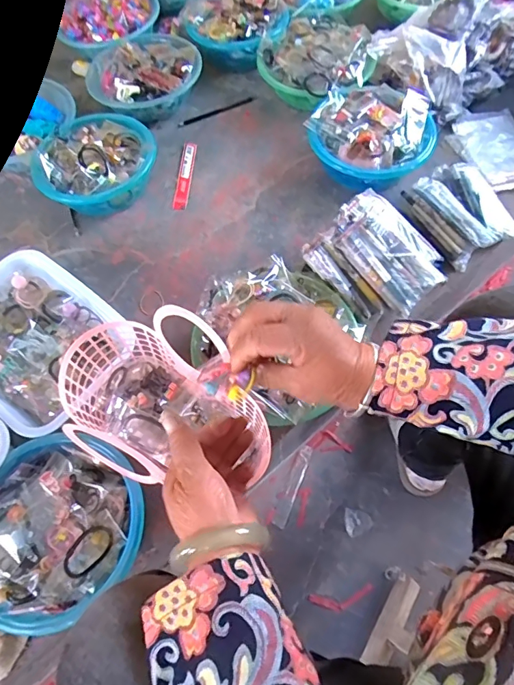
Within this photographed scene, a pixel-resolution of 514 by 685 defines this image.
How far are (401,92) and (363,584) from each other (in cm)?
88.8

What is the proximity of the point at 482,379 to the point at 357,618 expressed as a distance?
0.561 m

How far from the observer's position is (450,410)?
333 millimetres

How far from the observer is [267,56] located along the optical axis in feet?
3.121

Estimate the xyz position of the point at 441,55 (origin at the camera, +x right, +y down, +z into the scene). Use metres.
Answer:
(0.366, -0.569, 0.884)

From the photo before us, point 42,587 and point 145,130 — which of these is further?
point 145,130

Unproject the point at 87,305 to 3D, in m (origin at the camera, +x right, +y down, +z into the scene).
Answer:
(-0.266, -0.057, 0.701)

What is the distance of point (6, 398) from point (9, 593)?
254mm

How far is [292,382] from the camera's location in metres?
0.337

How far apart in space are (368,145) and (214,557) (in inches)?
28.80

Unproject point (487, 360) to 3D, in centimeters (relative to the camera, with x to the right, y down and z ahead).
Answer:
(16.9, 1.3, 32.8)

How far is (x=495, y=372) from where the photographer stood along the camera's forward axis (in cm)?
32.4

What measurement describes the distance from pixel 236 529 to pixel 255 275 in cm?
43.0

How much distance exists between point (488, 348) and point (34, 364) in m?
0.598

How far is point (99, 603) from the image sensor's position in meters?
0.337

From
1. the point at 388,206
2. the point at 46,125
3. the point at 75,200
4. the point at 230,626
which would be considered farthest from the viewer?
the point at 46,125

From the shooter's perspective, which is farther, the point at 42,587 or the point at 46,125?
the point at 46,125

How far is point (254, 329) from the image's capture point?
1.091ft

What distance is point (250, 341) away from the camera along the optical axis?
0.327 metres

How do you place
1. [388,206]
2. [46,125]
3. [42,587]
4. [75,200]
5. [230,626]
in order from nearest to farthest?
[230,626] < [42,587] < [388,206] < [75,200] < [46,125]

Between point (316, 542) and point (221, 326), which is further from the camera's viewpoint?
point (316, 542)

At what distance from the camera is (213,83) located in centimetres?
103.8

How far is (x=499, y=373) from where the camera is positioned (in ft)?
1.058
